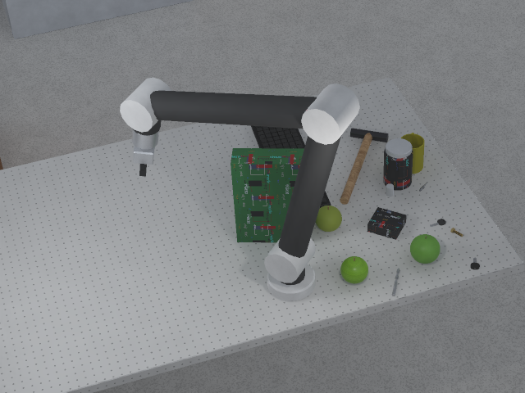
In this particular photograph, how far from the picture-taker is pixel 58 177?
344.8 cm

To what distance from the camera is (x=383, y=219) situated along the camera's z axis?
10.517ft

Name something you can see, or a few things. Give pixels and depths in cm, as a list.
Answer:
- hammer (360, 158): 340.8 cm

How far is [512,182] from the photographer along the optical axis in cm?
436.6

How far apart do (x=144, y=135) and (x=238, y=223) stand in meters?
0.379

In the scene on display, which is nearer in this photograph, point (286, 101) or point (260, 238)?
point (286, 101)

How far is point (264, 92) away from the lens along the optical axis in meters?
4.857

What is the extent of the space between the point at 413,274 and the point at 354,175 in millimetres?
400

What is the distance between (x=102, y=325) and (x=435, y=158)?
43.02 inches

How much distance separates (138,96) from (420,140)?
900 millimetres

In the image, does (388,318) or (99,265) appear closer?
(99,265)

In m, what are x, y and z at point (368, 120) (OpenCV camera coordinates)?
(0.320, -0.229, 3.578)

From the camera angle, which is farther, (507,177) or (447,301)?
(507,177)

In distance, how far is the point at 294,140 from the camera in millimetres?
3497

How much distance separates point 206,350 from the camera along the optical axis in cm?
292.0

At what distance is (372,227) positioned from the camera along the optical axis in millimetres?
3192

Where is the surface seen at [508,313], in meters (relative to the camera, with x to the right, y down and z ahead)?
(0.803, 0.382, 3.881)

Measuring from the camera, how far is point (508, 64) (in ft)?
16.149
